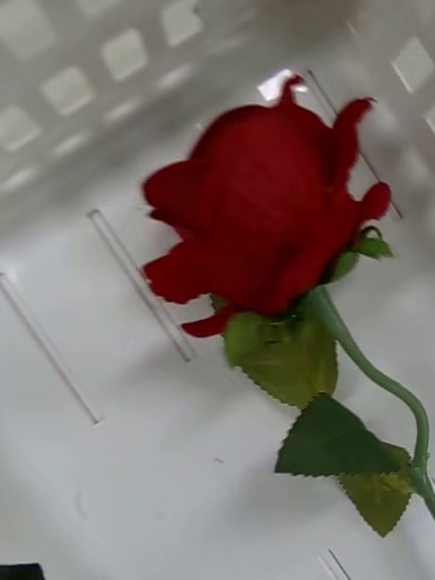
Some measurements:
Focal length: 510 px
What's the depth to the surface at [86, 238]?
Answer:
Around 21.6 cm.
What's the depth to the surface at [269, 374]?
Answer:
Around 20.6 cm.
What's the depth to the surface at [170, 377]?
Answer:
Around 21.4 cm.
